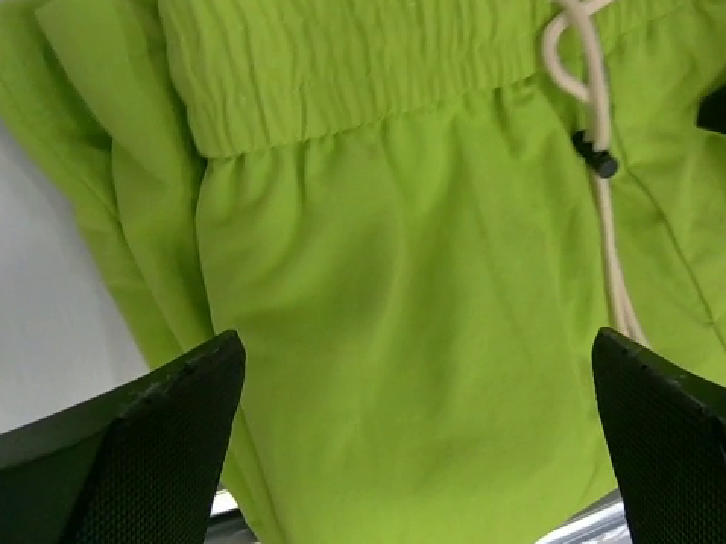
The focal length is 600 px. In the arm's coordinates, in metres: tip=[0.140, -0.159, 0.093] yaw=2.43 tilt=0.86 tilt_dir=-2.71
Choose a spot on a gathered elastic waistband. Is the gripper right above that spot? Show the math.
Gathered elastic waistband: at (307, 53)
Going straight down, the gripper lands at: (347, 302)
Error right in the image ≈ -0.011 m
Error up in the image ≈ 0.080 m
Image right, in the arm's axes = (cos(yaw), sin(yaw)) = (cos(2.43), sin(2.43)) = (-0.757, 0.653)
Image up, in the arm's axes = (-sin(yaw), cos(yaw)) = (-0.653, -0.757)
Move = error right * image right + error up * image up = -0.011 * (-0.757, 0.653) + 0.080 * (-0.653, -0.757) = (-0.044, -0.068) m
Goal = tip + move = (0.140, -0.159) + (-0.044, -0.068) = (0.096, -0.227) m
Distance to move = sqrt((-0.044)^2 + (-0.068)^2) = 0.081 m
Lined up (within 0.02 m)? 0.081 >= 0.02, so no
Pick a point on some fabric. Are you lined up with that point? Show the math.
Fabric: at (395, 246)
Going straight down, the gripper lands at: (347, 302)
Error right in the image ≈ 0.018 m
Error up in the image ≈ 0.018 m
Image right, in the arm's axes = (cos(yaw), sin(yaw)) = (cos(2.43), sin(2.43)) = (-0.757, 0.653)
Image up, in the arm's axes = (-sin(yaw), cos(yaw)) = (-0.653, -0.757)
Move = error right * image right + error up * image up = 0.018 * (-0.757, 0.653) + 0.018 * (-0.653, -0.757) = (-0.025, -0.002) m
Goal = tip + move = (0.140, -0.159) + (-0.025, -0.002) = (0.115, -0.161) m
Distance to move = sqrt((-0.025)^2 + (-0.002)^2) = 0.025 m
Lined up (within 0.02 m)? 0.025 >= 0.02, so no
